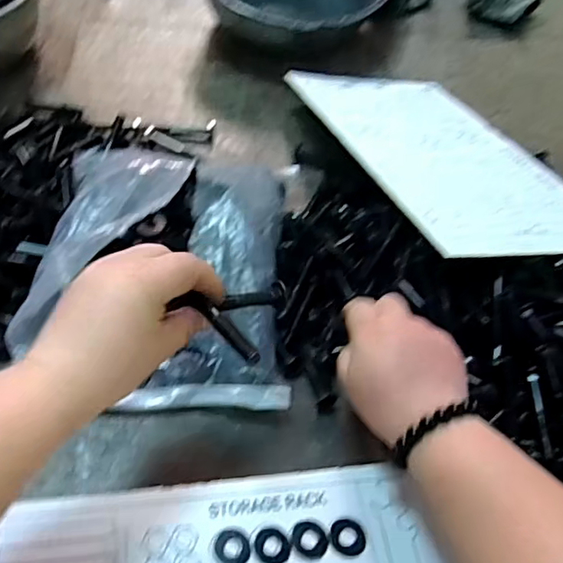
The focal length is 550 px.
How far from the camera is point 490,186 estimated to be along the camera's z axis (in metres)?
0.519

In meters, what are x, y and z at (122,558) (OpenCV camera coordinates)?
(-0.100, 0.175, 0.315)

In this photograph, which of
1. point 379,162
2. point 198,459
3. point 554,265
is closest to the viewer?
point 198,459

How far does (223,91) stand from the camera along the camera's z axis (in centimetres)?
68.4

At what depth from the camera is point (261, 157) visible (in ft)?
2.043

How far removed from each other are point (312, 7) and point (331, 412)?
23.66 inches

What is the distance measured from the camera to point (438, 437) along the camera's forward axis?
0.317 metres

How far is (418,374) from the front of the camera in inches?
13.39

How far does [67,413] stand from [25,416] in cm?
1.9

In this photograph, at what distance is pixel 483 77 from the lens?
0.750 m

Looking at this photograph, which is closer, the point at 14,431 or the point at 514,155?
the point at 14,431

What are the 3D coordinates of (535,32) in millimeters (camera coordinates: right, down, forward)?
(325, -317, 805)

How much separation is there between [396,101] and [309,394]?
14.36 inches

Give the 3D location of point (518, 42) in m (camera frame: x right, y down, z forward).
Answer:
(0.299, -0.301, 0.793)

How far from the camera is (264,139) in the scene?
64.1 centimetres

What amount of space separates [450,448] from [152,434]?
0.223m

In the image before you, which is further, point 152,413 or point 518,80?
point 518,80

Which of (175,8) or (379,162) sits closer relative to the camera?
(379,162)

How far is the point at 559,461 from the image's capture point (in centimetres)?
38.3

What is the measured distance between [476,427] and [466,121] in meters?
0.412

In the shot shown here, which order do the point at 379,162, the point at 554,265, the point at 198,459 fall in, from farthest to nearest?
the point at 379,162 → the point at 554,265 → the point at 198,459

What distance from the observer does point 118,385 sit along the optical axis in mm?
261

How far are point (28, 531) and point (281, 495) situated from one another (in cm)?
16.6
